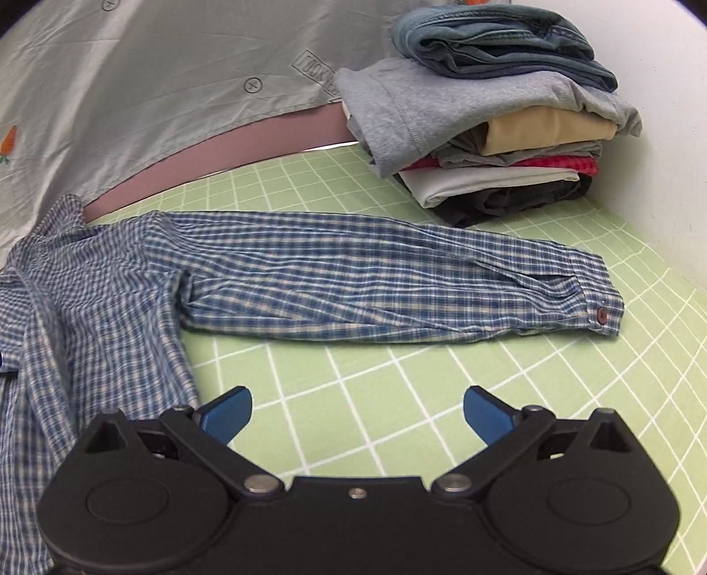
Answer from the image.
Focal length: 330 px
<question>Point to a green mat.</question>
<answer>(x=397, y=390)</answer>
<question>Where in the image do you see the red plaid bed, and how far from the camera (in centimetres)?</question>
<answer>I don't see a red plaid bed.</answer>
